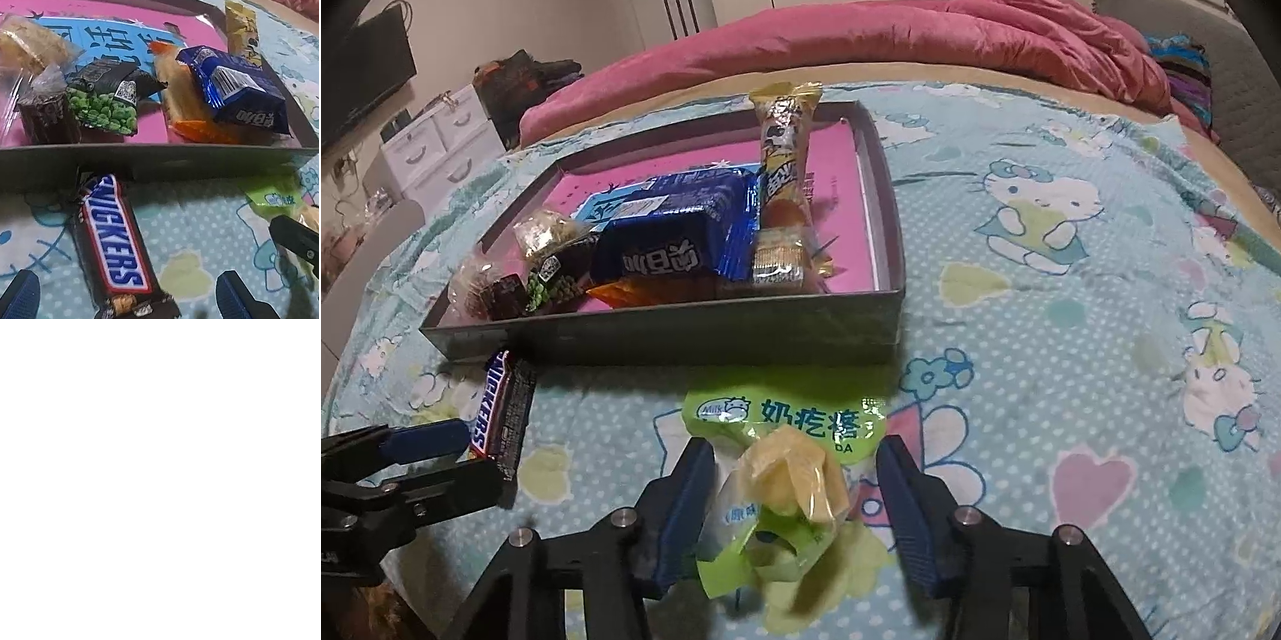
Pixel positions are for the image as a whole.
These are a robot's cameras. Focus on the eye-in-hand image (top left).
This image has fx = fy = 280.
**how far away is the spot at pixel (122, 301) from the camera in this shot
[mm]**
104 mm.

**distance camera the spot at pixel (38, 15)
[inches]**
8.5 in.

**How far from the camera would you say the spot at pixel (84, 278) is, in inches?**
4.5 in.

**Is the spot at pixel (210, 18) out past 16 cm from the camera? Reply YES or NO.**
YES.

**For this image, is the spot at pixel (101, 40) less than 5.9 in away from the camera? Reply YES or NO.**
NO.

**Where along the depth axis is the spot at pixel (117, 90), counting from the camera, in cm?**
14.5 cm.

